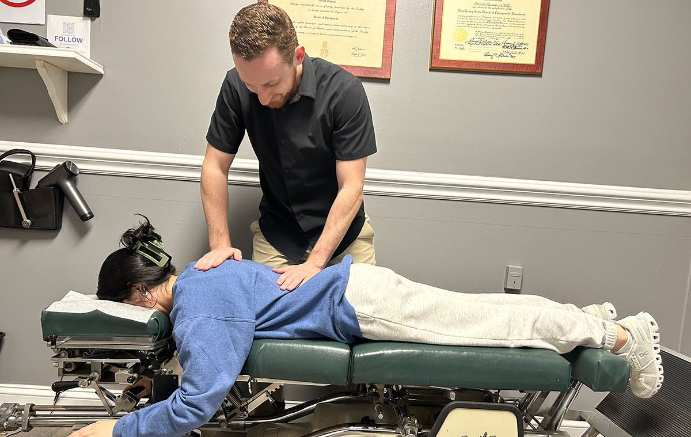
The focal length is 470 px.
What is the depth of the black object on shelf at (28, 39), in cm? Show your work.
Edge pixels: (9, 39), (54, 45)
Real size ≈ 14.5 cm
Size in pixels = √((54 − 9)² + (45 − 39)²) = 45 px
Depth = focal length × real size ÷ size in pixels = 470 × 14.5 ÷ 45 = 151.4 cm
